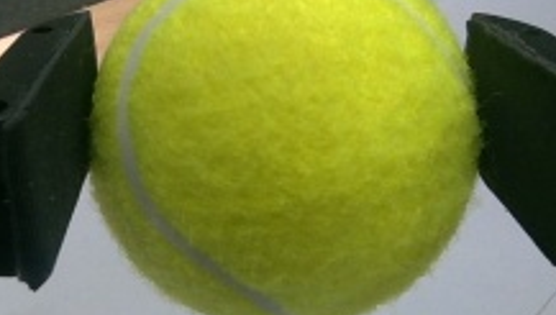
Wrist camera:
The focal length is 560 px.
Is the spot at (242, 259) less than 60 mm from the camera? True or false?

false

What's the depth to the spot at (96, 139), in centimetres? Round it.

That's 10 cm.

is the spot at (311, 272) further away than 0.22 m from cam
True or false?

false

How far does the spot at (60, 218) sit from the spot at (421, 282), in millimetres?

Looks like 252 mm.

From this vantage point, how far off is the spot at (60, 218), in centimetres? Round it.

I'd say 9 cm.

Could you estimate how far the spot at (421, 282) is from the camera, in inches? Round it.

Around 12 in.

